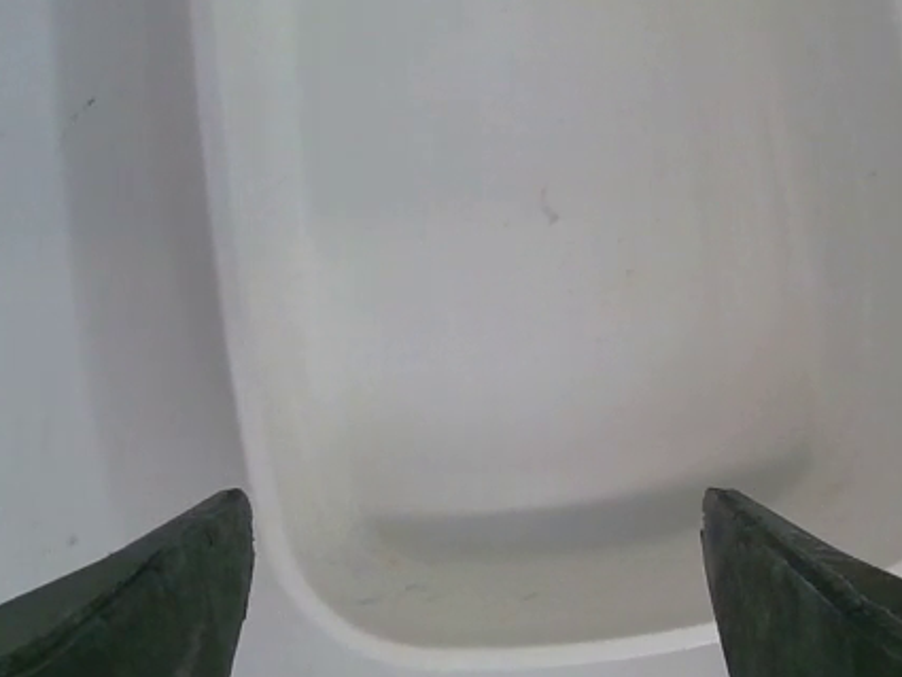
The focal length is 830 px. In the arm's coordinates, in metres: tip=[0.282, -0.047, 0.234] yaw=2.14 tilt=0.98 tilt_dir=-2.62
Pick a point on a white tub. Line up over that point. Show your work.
White tub: at (578, 187)
Going straight down, the gripper lands at: (446, 500)
Error right in the picture ≈ 0.062 m
Error up in the picture ≈ 0.144 m
Picture right, in the arm's axes = (cos(yaw), sin(yaw)) = (cos(2.14), sin(2.14)) = (-0.539, 0.842)
Picture up, in the arm's axes = (-sin(yaw), cos(yaw)) = (-0.842, -0.539)
Move = error right × picture right + error up × picture up = 0.062 × (-0.539, 0.842) + 0.144 × (-0.842, -0.539) = (-0.155, -0.025) m
New position = tip + move = (0.282, -0.047) + (-0.155, -0.025) = (0.127, -0.072) m
Distance to move = √((-0.155)² + (-0.025)²) = 0.157 m
Lined up before moving (within 0.02 m)? 0.157 ≥ 0.02, so no
